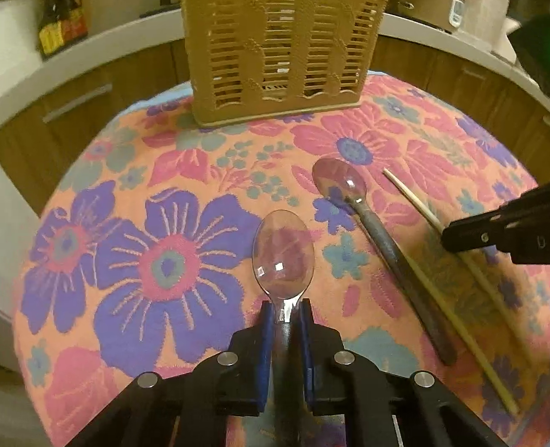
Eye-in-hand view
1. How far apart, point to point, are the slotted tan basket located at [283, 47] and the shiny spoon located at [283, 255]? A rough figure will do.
Estimated: 0.18 m.
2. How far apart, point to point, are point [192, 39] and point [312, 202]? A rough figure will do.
Estimated: 0.16 m.
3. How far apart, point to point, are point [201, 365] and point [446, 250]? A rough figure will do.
Estimated: 0.17 m.
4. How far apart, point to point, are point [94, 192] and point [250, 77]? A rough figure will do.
Estimated: 0.16 m.
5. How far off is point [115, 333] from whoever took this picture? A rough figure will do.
The camera is 0.11 m from point [115, 333].
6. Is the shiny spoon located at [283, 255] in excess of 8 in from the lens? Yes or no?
no
